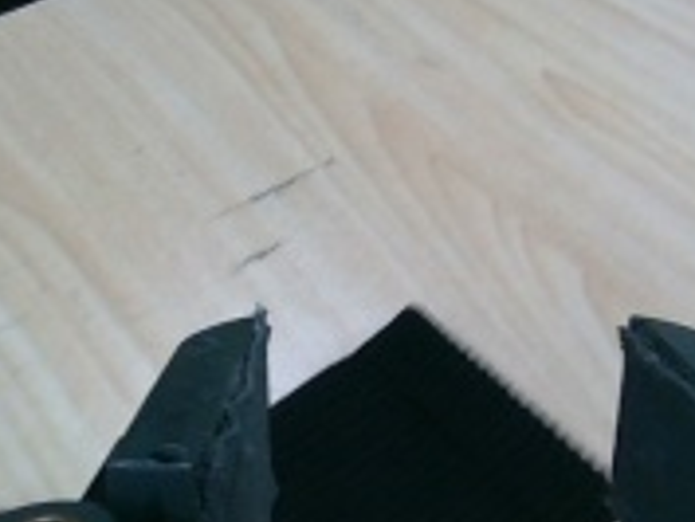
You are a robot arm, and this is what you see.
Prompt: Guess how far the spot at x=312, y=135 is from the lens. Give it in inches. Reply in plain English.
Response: The camera is separated from the spot at x=312, y=135 by 10.8 in.

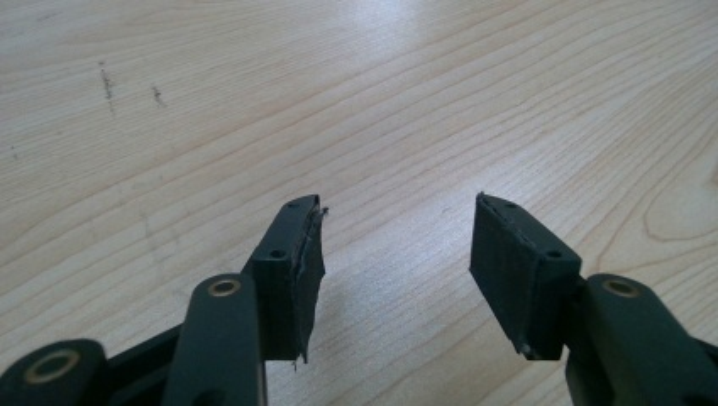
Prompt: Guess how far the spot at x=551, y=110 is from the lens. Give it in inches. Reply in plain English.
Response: The camera is separated from the spot at x=551, y=110 by 6.7 in.

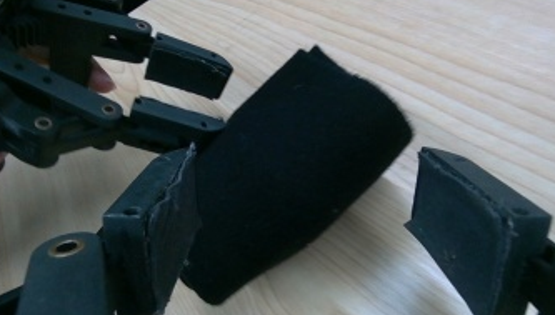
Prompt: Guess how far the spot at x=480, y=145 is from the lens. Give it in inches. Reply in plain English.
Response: The camera is separated from the spot at x=480, y=145 by 6.1 in.

